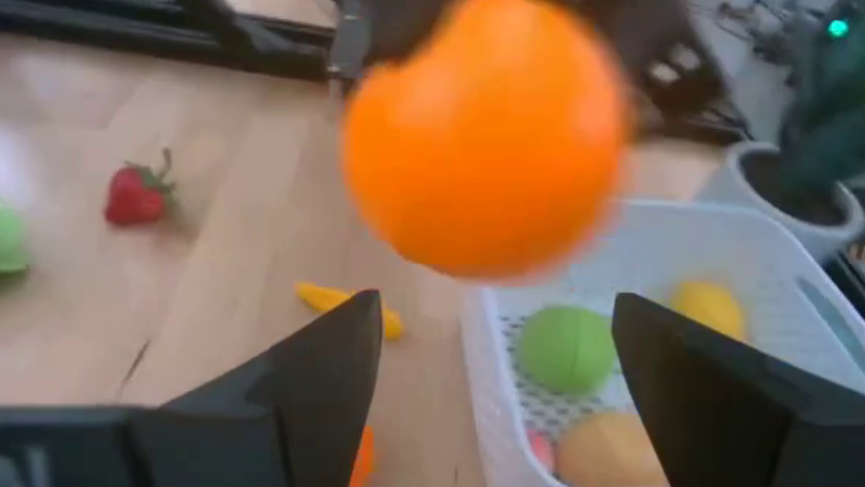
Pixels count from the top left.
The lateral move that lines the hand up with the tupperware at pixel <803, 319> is nineteen centimetres to the right.
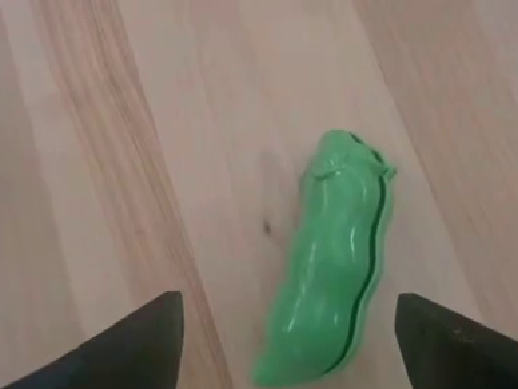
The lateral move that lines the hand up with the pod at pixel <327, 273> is one centimetre to the right.
